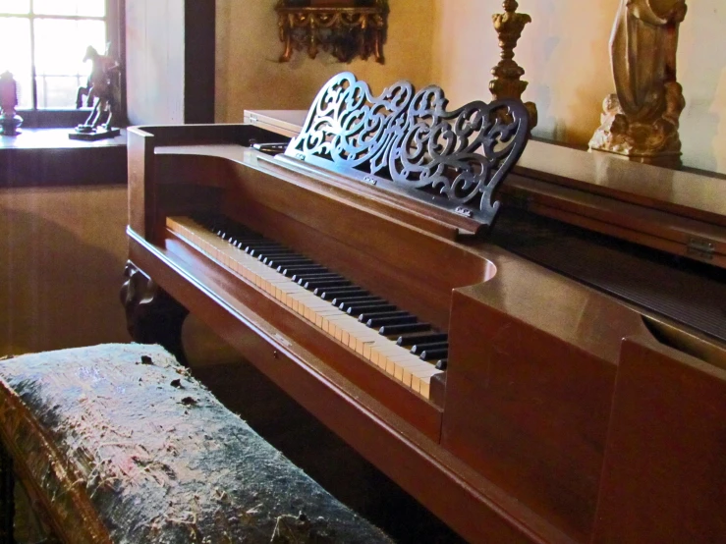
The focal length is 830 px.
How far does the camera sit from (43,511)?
5.06ft

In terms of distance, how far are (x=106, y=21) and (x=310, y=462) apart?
7.22 ft

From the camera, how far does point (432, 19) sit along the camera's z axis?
3393mm

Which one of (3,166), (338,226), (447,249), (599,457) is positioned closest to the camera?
(599,457)

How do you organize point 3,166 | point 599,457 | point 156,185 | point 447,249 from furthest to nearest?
1. point 3,166
2. point 156,185
3. point 447,249
4. point 599,457

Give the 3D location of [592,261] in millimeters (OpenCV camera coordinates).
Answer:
(417, -19, 1511)

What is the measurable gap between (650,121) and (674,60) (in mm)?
155

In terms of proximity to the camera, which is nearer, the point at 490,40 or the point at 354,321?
the point at 354,321

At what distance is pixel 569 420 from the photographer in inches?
41.6

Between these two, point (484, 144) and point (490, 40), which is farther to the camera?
point (490, 40)

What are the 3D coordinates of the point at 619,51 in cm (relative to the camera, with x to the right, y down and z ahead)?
(63, -54, 204)

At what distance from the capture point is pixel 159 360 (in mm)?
1838

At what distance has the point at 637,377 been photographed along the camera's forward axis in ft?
2.93

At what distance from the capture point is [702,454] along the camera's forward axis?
837 mm

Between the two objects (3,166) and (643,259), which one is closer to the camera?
(643,259)

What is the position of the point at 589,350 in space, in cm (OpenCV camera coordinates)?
(28, 9, 101)

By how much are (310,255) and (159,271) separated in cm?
55

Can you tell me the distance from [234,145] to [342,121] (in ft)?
2.46

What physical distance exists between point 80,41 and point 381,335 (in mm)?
2562

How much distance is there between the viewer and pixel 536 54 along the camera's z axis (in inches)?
113

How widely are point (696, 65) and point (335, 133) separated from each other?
105 centimetres

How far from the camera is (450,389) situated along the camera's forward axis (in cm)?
126

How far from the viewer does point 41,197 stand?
10.4ft
